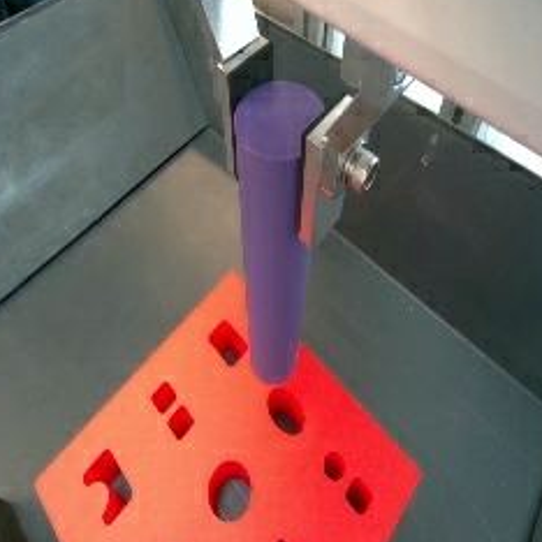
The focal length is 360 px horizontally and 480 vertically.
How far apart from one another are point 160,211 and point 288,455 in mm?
306

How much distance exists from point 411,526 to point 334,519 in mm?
90

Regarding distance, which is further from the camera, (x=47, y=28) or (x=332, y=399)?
(x=47, y=28)

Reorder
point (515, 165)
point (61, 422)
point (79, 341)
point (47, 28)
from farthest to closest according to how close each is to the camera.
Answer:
point (47, 28) > point (79, 341) > point (61, 422) > point (515, 165)

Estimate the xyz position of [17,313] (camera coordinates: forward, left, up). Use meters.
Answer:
(0.421, 0.303, -0.038)

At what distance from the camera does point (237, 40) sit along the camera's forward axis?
0.13m

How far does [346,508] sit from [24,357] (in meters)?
0.36

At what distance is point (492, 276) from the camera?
346 millimetres

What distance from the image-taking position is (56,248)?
0.46m

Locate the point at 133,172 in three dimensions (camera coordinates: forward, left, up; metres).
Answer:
(0.508, 0.197, 0.105)

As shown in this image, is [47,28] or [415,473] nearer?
[415,473]

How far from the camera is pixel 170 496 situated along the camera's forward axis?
290 millimetres

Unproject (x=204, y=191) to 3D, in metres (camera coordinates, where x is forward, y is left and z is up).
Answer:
(0.510, 0.094, 0.085)

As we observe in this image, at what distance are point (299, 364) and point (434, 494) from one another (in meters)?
0.15

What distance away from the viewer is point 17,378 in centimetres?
38.5

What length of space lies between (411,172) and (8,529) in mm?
430

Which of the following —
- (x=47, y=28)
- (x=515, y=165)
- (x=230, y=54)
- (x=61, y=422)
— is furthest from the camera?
(x=47, y=28)

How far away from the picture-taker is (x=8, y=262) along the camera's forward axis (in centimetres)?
42.8

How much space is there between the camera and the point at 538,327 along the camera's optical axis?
0.34m

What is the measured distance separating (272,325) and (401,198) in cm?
24.3

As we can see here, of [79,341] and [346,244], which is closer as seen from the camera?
[79,341]

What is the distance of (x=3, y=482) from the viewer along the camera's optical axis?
339 millimetres

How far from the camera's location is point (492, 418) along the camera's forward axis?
14.54 inches
